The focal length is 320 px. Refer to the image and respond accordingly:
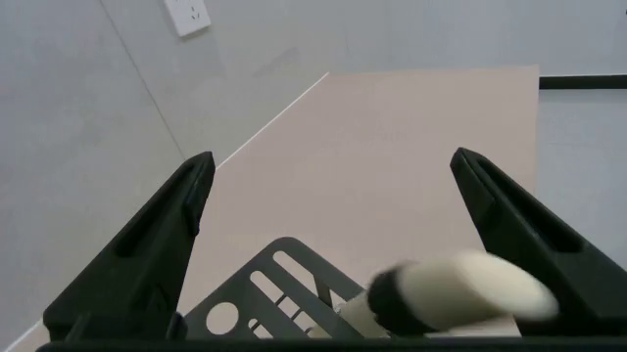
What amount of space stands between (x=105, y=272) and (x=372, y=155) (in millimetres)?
609

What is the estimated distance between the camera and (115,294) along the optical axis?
0.068 meters

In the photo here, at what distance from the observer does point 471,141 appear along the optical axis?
24.60 inches

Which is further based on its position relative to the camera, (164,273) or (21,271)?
(21,271)

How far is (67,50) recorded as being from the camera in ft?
1.514

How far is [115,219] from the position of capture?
21.20 inches

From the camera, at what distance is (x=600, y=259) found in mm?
75

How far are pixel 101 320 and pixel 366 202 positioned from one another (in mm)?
489

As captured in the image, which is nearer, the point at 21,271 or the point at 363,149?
the point at 21,271

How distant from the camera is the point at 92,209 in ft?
1.665

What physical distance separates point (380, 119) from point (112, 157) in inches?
22.57

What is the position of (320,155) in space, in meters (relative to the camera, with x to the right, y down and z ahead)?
(0.018, -0.055, 0.695)

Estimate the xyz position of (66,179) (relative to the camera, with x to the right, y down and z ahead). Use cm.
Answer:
(-36.9, -0.3, 47.3)

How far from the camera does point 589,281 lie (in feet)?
0.229

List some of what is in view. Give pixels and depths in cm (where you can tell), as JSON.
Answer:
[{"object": "utensil", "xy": [460, 291]}, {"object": "beige countertop", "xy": [393, 147], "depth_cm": 66.7}, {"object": "cutlery rack", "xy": [245, 287], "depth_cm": 18.1}]

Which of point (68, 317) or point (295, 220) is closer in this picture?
point (68, 317)

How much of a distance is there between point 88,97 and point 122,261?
1.757ft

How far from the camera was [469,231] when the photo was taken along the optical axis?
437 mm
